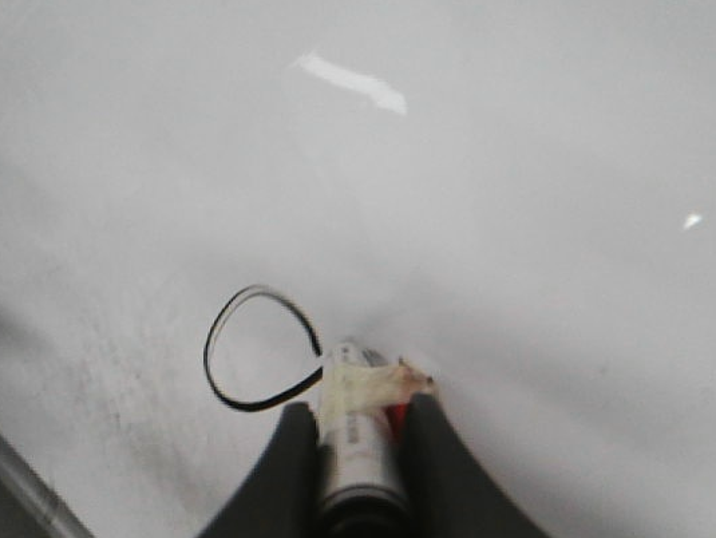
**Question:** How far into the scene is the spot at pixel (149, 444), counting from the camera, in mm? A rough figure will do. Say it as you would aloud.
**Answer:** Two hundred eighty-two millimetres

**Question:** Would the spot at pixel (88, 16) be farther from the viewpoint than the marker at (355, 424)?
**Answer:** Yes

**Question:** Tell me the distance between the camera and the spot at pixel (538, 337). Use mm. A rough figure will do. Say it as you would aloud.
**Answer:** One hundred eighty-seven millimetres

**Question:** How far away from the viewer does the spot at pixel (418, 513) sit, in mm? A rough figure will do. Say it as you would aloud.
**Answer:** Seventy-nine millimetres

